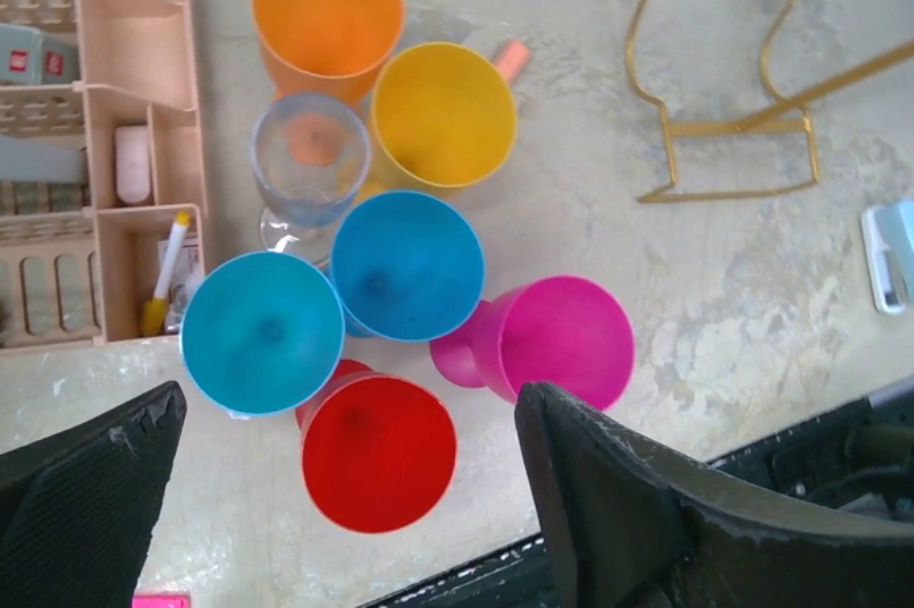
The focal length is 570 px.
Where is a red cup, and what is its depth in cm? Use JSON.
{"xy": [373, 422], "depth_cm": 37.6}
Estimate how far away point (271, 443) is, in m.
0.45
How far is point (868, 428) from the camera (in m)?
0.52
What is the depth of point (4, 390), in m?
0.42
